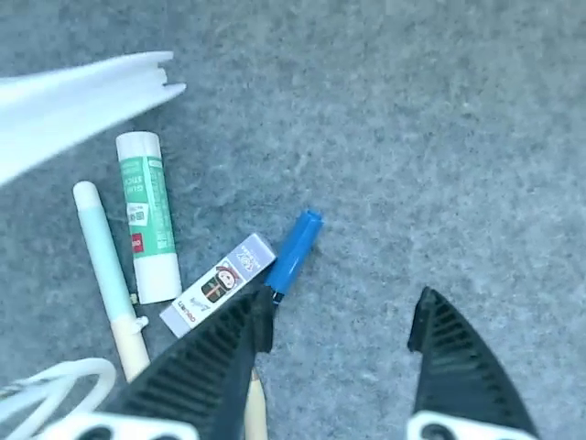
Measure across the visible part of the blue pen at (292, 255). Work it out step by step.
Real size ≈ 1.2 cm
Edges: (280, 249), (302, 261)
Size in the image = √((302 - 280)² + (261 - 249)²) = 25 px
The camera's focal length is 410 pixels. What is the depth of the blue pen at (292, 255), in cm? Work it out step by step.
Distance from the camera = focal length × real size / size in the image = 410 × 1.2 / 25 = 19.7 cm
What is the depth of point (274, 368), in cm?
19.8
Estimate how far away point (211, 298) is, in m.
0.19
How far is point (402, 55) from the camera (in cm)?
20.2
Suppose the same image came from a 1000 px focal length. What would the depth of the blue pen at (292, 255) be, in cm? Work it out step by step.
Distance from the camera = focal length × real size / size in the image = 1000 × 1.2 / 25 = 48.0 cm
